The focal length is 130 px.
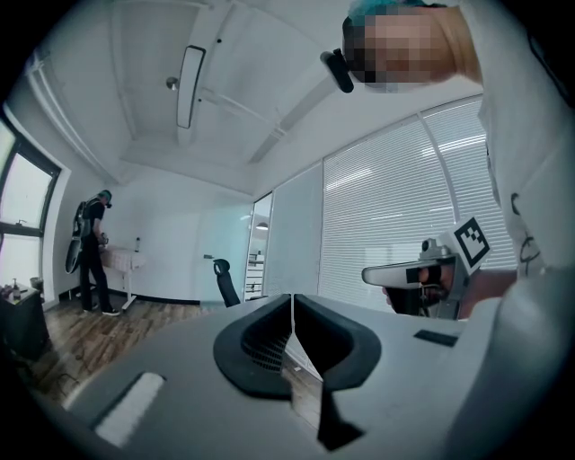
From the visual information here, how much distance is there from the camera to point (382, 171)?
3.162 ft

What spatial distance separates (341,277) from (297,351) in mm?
1071

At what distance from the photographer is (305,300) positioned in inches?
3.86

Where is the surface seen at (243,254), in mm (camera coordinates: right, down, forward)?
(-1039, 590, 2924)

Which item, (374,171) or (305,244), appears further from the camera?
(305,244)

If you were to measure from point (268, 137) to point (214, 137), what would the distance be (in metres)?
1.215

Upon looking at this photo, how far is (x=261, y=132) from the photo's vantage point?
2320 mm

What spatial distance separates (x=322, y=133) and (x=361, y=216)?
1.330 meters

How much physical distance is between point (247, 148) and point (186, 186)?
158.1cm

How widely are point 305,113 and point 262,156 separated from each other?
1548 mm

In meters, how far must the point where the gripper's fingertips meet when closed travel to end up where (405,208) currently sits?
1.086

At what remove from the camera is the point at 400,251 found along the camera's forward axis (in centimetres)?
78.6

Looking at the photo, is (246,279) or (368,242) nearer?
(368,242)

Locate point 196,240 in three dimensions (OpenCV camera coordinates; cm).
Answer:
(-185.1, 23.8, 239.2)

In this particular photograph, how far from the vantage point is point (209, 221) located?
2.582m

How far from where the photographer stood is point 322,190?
1.479 m

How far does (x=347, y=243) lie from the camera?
3.734ft

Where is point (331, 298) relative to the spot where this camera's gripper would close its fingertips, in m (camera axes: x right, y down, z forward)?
(0.379, 0.589, 1.020)

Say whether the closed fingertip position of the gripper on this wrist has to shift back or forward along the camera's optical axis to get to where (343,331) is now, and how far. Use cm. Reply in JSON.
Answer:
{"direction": "back", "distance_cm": 5.1}

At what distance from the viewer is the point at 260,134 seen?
2371 millimetres

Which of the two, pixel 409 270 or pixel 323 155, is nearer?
pixel 409 270

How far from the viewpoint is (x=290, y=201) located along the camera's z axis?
1935 mm

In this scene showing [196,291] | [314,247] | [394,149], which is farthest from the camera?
[196,291]

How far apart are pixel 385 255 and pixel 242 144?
11.010 ft

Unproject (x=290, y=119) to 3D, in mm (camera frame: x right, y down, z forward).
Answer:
(21, -2031, 2146)

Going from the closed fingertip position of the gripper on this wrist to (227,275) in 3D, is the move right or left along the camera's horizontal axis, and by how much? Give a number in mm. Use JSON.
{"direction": "left", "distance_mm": 738}

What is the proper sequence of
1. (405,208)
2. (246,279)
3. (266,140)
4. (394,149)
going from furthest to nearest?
(246,279) → (266,140) → (394,149) → (405,208)
